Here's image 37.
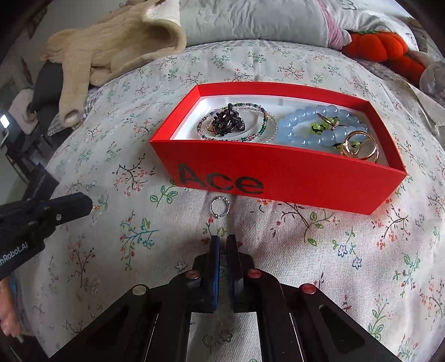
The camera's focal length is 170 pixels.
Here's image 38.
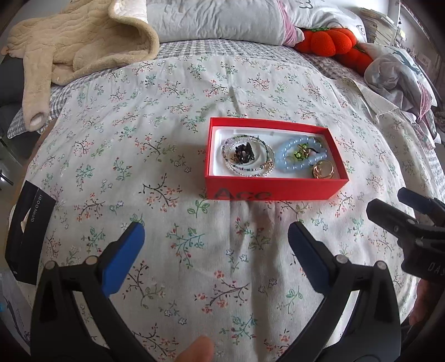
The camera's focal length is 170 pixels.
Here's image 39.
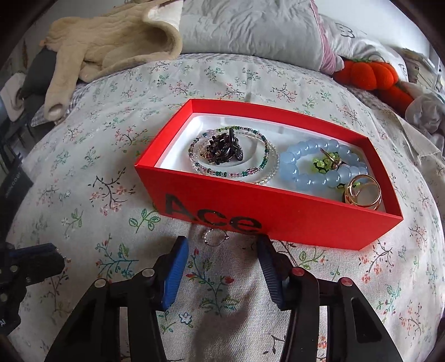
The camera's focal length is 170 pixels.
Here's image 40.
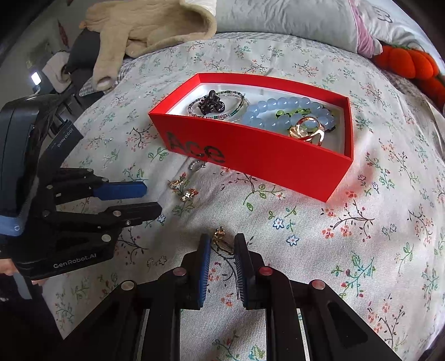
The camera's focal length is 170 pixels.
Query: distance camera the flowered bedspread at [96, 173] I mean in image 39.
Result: 0.16 m
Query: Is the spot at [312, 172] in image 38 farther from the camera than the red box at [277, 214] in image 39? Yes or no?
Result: yes
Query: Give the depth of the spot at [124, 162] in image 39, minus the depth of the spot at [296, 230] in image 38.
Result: 0.07 m
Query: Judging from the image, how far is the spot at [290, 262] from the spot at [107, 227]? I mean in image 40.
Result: 0.13 m
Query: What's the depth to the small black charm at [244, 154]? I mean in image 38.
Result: 0.20 m
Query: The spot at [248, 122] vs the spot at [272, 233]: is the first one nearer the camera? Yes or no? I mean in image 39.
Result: no
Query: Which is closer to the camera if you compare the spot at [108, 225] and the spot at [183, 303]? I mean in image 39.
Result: the spot at [183, 303]
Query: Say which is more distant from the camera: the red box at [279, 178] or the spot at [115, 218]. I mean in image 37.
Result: the spot at [115, 218]
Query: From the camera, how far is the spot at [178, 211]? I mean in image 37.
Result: 0.15 m
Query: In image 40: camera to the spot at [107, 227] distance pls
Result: 0.10 m
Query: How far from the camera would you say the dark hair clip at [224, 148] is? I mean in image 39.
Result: 0.12 m
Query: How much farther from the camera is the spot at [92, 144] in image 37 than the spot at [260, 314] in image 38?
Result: 0.11 m
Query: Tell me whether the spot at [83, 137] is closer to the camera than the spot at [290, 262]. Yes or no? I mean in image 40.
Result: no
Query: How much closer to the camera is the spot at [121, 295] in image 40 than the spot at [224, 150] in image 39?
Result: 0.06 m
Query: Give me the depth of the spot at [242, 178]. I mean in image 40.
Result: 0.15 m
